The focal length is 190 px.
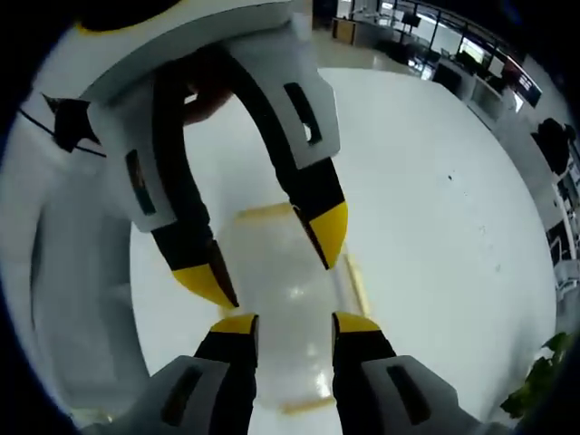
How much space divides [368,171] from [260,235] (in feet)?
0.625

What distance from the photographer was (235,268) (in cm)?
22.1

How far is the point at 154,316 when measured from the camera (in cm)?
19.0

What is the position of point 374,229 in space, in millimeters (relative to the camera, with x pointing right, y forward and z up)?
(108, 239, -8)

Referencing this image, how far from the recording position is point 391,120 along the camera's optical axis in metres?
0.346

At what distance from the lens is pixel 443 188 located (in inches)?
10.62

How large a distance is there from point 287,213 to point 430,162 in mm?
299

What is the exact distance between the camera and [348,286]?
0.210 metres

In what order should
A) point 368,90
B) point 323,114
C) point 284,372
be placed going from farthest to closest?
1. point 368,90
2. point 284,372
3. point 323,114

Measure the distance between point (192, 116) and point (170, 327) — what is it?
24.4 cm

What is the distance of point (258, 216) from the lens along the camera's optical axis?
0.817ft

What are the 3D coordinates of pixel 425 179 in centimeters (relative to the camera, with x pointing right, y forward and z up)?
(23.4, 27.5, 7.7)

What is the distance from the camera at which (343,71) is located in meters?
0.469

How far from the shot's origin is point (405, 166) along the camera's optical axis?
286 millimetres

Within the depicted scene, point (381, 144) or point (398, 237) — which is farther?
point (381, 144)

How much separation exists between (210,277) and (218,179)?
226 mm

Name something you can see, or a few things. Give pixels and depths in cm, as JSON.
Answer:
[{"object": "container", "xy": [276, 277], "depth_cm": 21.6}]

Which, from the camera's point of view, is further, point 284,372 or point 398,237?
point 398,237
